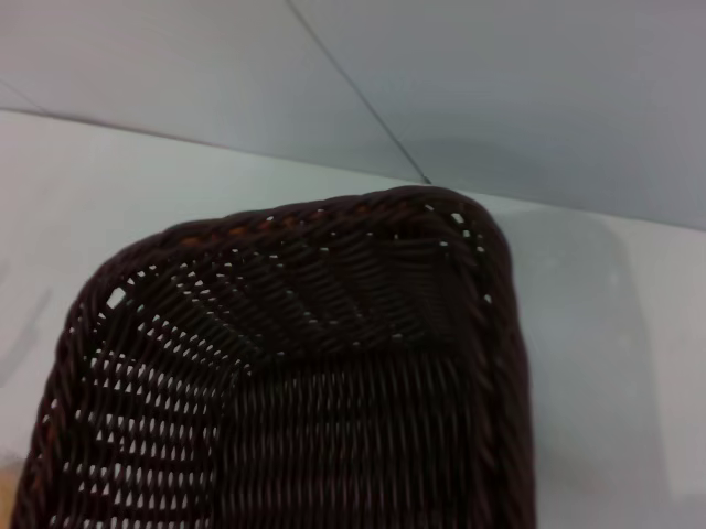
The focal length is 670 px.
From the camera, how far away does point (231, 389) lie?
460 millimetres

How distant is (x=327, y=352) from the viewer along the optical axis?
44.3 cm

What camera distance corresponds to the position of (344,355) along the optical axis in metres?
0.438
